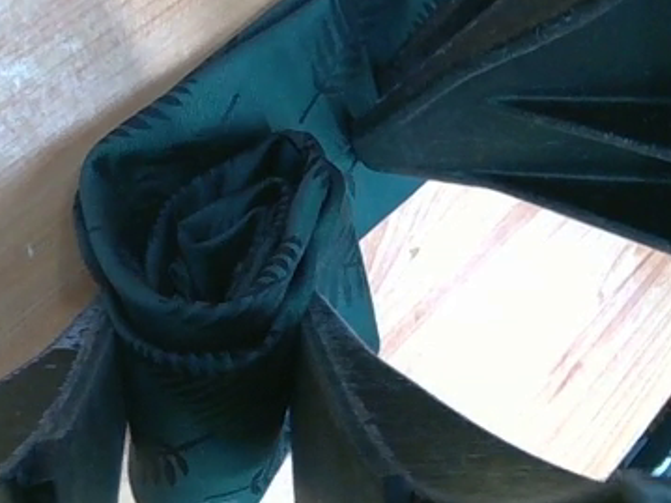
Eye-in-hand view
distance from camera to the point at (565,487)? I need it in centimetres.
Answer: 6.9 centimetres.
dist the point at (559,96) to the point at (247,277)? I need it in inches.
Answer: 2.4 inches.
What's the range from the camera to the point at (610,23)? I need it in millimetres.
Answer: 125 millimetres.
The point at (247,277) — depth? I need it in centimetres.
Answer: 13.0 centimetres.
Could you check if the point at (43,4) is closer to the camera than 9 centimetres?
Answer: No.
